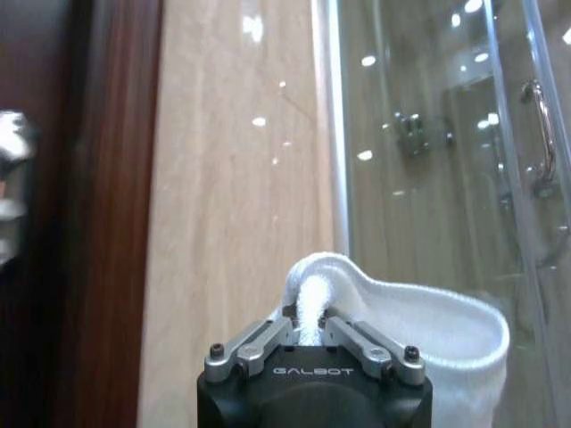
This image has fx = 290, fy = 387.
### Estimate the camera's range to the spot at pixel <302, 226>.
~68 cm.

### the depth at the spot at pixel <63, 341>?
~32 cm.

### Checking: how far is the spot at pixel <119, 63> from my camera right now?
~38 cm.

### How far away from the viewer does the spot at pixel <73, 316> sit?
~32 cm.

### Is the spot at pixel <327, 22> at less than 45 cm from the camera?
No.

